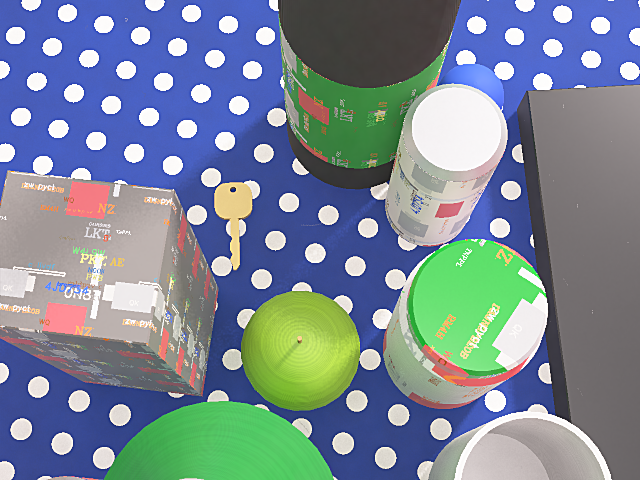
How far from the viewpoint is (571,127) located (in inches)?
23.21

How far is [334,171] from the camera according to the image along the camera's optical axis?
585 millimetres

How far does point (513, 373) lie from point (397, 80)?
0.498 feet

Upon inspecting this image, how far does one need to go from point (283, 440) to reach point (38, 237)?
14.4 cm

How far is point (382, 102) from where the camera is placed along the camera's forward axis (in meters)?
0.480

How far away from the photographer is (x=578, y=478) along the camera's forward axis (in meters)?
0.499

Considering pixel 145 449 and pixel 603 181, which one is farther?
pixel 603 181

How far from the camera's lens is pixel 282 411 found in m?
0.573

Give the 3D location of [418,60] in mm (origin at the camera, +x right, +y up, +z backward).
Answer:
(46, 84, -447)

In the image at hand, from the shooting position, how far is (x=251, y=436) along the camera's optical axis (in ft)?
1.050

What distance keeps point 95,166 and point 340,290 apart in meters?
0.177

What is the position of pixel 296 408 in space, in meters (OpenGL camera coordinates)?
(-0.013, -0.095, -0.537)

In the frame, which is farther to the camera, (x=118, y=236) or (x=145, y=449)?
(x=118, y=236)

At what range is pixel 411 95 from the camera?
0.486m

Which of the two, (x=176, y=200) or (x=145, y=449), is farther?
(x=176, y=200)

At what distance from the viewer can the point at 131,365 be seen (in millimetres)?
462

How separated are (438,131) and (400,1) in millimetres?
105

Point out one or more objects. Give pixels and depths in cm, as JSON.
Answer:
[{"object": "box", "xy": [105, 282], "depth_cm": 39.3}, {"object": "key", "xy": [233, 212], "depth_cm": 60.3}]
